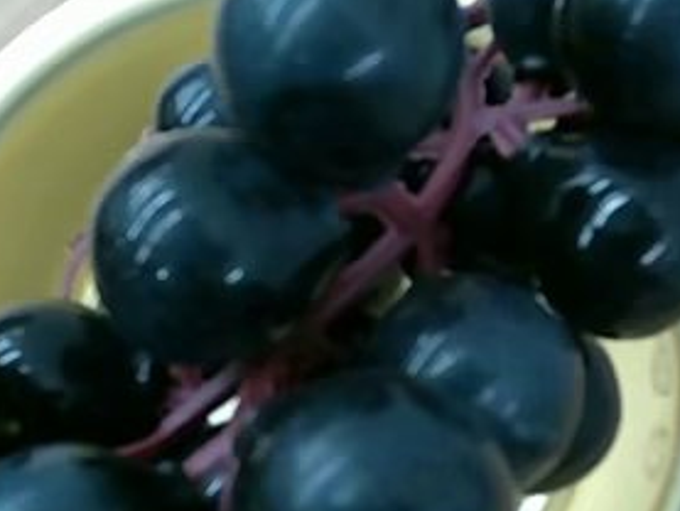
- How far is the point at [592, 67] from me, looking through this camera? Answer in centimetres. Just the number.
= 9.2
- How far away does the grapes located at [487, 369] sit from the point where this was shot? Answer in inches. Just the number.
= 3.4
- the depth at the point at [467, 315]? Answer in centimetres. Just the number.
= 9.0
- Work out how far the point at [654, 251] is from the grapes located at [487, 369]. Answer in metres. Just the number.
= 0.020
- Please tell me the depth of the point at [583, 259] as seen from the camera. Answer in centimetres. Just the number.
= 9.3
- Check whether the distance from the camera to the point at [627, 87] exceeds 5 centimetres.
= Yep
